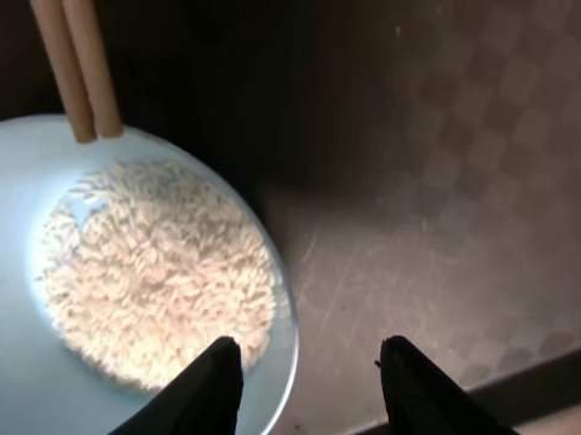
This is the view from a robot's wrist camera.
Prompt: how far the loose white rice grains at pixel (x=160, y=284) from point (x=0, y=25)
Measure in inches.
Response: My estimate is 4.2 inches.

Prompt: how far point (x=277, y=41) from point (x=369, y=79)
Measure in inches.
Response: My estimate is 1.4 inches.

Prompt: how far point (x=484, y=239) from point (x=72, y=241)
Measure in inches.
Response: My estimate is 6.2 inches.

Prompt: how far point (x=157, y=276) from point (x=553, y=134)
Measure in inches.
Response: My estimate is 5.9 inches.

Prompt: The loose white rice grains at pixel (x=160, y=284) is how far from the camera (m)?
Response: 0.141 meters.

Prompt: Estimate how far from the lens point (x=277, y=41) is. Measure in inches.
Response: It's roughly 5.3 inches from the lens.

